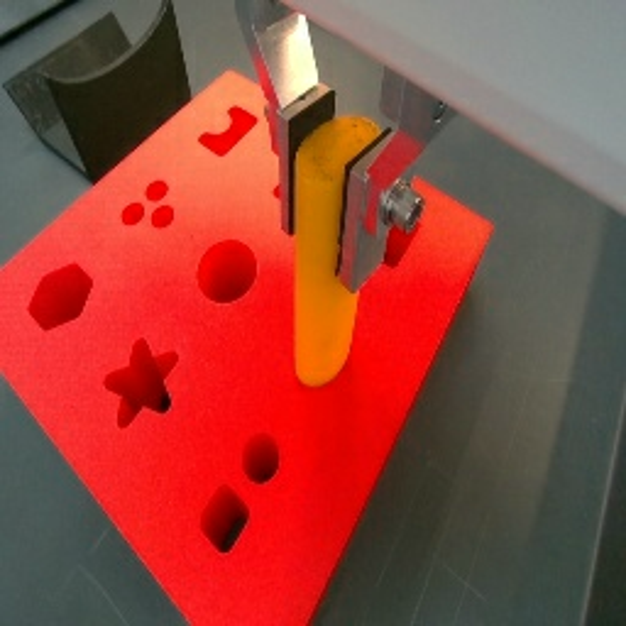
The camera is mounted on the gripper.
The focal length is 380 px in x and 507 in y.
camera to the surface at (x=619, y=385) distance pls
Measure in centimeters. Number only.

24.5

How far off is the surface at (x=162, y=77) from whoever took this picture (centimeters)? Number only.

34.6

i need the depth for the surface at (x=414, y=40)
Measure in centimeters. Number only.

6.6

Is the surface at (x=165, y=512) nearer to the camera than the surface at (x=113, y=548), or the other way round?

surface at (x=165, y=512)

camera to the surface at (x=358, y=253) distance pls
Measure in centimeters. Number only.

12.5

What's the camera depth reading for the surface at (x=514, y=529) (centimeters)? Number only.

20.9

